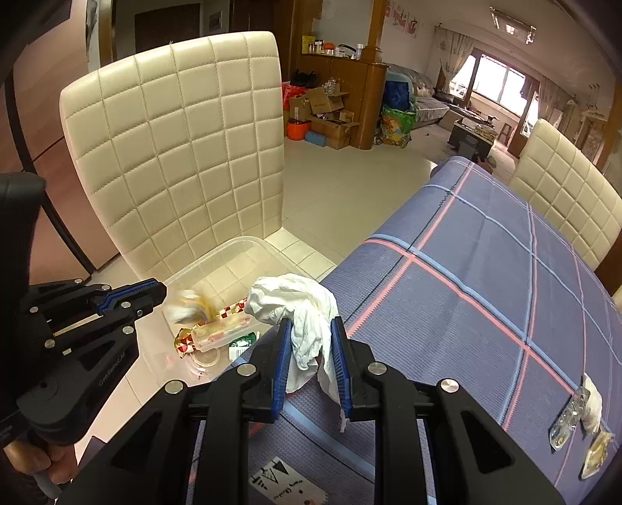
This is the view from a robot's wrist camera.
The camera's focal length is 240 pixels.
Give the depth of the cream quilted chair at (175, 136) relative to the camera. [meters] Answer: About 0.290 m from the camera.
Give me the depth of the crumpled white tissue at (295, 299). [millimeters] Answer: The depth is 121 mm.
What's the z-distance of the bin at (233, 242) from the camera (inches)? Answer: Maybe 15.2 in.
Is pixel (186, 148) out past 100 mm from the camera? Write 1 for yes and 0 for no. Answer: 1
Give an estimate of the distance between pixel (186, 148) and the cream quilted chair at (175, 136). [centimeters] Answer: Around 3.3 cm.
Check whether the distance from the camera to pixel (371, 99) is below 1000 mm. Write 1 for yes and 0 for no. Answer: 0
